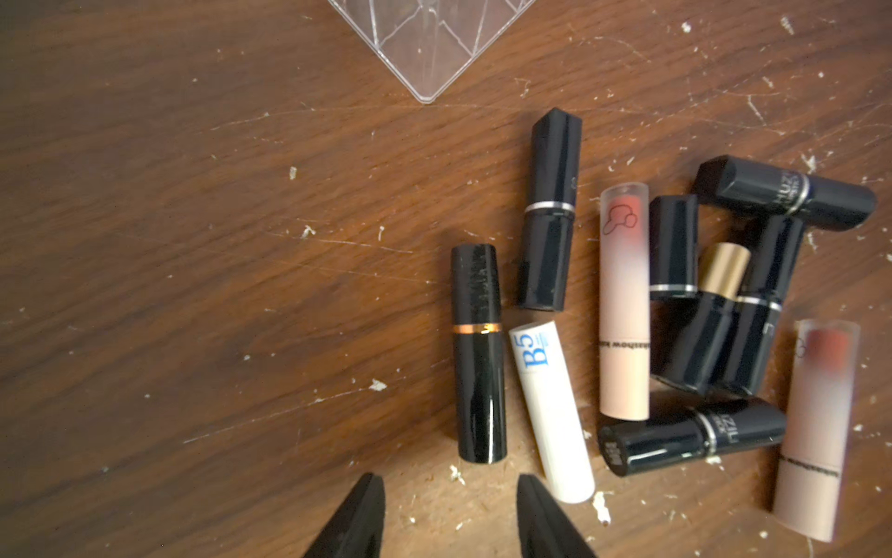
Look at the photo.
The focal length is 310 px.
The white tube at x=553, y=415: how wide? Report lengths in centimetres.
Approx. 1.9 centimetres
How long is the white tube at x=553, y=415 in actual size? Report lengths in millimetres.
Approx. 70 millimetres
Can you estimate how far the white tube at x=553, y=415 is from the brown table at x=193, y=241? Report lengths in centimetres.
Approx. 16.0 centimetres
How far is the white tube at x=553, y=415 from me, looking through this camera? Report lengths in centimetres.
Approx. 12.5 centimetres
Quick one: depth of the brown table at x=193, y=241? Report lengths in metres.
Approx. 0.128 metres
